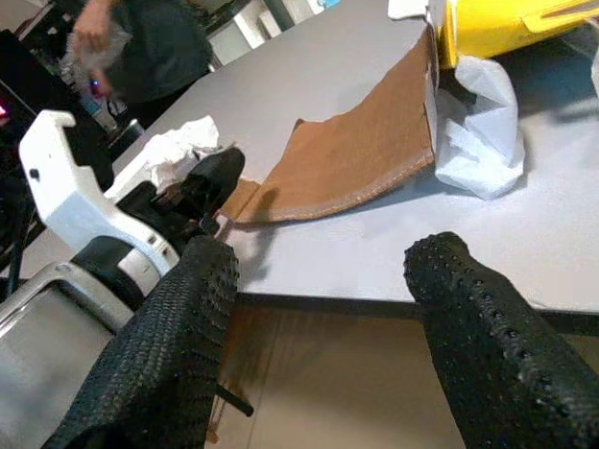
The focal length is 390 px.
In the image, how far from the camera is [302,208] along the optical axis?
0.269 m

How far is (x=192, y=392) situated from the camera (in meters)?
0.066

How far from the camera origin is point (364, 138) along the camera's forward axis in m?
0.275

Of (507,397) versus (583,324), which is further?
(583,324)

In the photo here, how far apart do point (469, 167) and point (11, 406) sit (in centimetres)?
21.9

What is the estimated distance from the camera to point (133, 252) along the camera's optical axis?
0.660ft

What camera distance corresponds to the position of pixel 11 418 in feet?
0.445

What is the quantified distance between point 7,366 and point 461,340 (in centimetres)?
15.2

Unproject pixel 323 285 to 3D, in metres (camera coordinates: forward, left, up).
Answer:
(0.211, -0.013, -0.033)

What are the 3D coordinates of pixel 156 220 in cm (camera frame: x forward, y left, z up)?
(22.2, 8.2, 0.3)

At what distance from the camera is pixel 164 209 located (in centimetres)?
23.4

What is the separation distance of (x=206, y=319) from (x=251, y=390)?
1.033 metres

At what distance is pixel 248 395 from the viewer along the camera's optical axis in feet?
3.304

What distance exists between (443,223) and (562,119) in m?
0.078

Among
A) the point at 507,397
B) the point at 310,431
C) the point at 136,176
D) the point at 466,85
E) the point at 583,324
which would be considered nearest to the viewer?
the point at 507,397

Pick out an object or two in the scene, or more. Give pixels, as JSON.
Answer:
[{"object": "person", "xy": [144, 42]}]

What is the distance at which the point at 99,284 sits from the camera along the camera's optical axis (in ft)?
0.569

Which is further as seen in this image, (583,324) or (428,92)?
(428,92)
